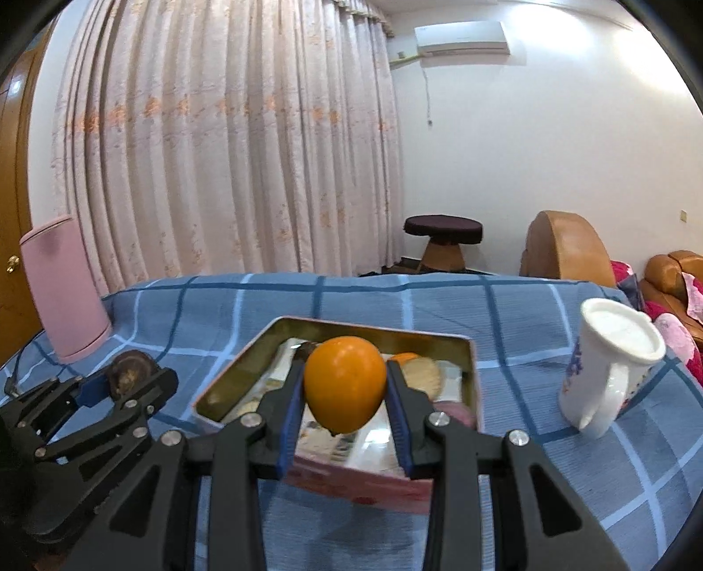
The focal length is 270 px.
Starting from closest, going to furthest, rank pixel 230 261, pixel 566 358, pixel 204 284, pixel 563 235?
pixel 566 358
pixel 204 284
pixel 563 235
pixel 230 261

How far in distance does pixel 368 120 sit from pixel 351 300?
6.645 ft

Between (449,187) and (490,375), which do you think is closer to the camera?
(490,375)

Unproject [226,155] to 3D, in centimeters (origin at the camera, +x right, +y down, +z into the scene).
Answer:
(-56.2, -60.0, 104.2)

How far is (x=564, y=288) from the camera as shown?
0.945 feet

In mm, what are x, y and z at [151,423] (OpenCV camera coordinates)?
(-193, 131, 184)

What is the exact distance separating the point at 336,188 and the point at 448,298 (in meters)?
1.609

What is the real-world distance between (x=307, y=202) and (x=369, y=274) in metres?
0.961

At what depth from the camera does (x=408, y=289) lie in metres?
0.315

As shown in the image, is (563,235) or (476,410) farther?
(563,235)

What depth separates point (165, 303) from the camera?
341 millimetres

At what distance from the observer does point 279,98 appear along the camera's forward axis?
45.69 inches

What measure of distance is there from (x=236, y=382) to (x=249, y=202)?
1191mm

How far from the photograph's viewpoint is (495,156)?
1.888m

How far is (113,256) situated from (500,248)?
267.5cm

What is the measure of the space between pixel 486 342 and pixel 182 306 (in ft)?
1.310

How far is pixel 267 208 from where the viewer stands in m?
1.312

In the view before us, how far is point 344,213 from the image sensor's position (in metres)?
1.853

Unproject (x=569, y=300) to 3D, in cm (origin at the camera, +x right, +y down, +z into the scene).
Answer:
(29.0, 1.4, 27.3)

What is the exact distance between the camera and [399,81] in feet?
6.484

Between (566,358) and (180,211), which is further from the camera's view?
(180,211)

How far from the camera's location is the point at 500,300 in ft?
0.949

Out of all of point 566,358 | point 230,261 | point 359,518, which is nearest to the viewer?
point 359,518
